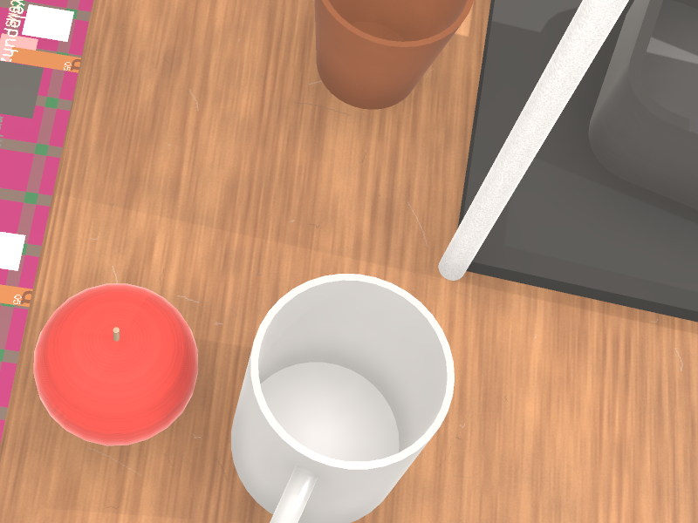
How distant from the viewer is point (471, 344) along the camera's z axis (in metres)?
0.638

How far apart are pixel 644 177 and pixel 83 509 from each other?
1.058 ft

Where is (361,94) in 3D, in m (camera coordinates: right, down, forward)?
(0.006, -0.085, 0.666)

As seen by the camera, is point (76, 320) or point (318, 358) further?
point (318, 358)

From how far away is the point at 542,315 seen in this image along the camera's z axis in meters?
0.651

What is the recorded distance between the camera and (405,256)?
2.138ft

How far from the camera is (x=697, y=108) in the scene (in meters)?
0.698

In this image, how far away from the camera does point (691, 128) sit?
0.622 m

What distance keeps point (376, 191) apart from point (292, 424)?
5.23 inches

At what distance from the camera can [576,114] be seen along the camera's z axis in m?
0.688

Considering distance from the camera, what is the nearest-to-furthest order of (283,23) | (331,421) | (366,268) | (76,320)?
1. (76,320)
2. (331,421)
3. (366,268)
4. (283,23)

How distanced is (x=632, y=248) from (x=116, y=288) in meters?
0.264

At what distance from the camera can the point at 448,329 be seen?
2.098 ft

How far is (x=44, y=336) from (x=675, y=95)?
1.175ft

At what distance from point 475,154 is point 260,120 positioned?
0.366 ft

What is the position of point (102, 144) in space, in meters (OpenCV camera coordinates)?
(-0.123, -0.059, 0.651)

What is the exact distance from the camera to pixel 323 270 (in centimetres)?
64.2

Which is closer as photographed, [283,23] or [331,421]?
[331,421]

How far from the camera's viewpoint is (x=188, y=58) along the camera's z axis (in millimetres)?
678

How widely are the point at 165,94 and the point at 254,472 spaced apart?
8.39 inches

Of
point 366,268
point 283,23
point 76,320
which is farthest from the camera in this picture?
point 283,23

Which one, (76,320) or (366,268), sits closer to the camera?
(76,320)

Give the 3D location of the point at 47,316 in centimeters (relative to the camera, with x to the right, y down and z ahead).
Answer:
(-14.1, 2.6, 61.0)
